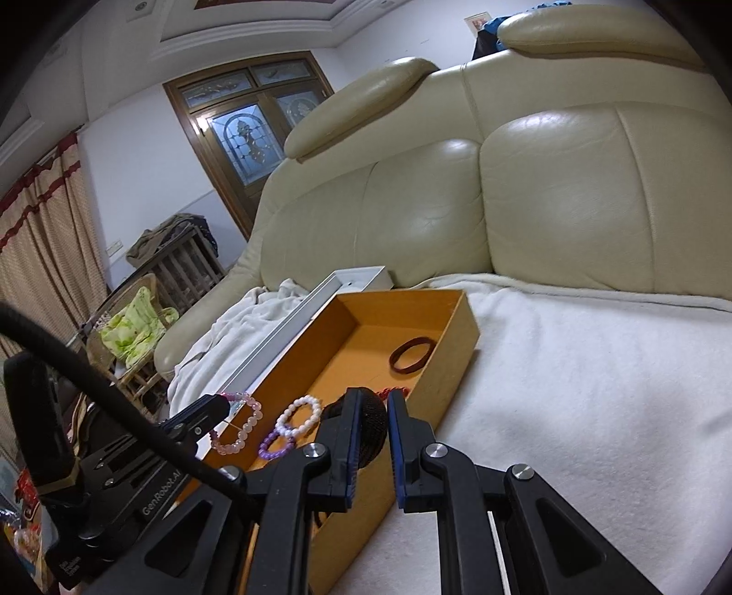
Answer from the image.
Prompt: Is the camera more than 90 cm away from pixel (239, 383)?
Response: no

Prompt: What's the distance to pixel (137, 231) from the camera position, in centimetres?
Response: 177 cm

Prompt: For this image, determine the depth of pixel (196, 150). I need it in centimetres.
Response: 206 cm

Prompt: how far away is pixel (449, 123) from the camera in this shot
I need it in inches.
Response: 17 in

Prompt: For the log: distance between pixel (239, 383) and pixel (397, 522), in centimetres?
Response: 35 cm

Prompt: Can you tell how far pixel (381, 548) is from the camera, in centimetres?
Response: 17 cm

